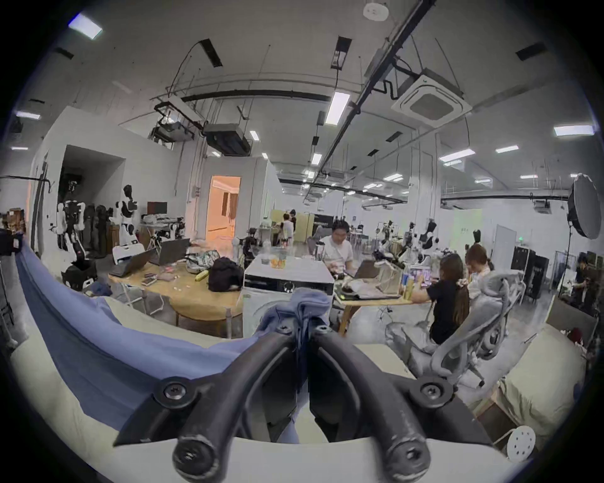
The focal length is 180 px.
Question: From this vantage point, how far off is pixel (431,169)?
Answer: Around 4.86 m.

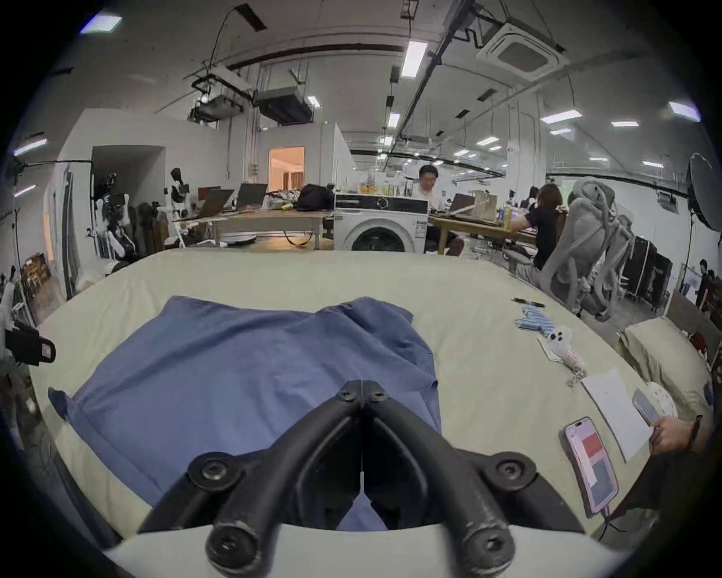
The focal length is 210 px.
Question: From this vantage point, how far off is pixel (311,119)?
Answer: Around 4.73 m.

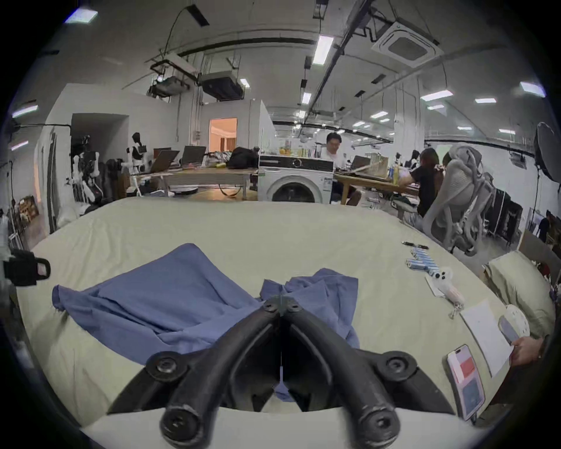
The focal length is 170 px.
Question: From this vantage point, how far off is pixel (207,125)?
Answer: Around 5.12 m.

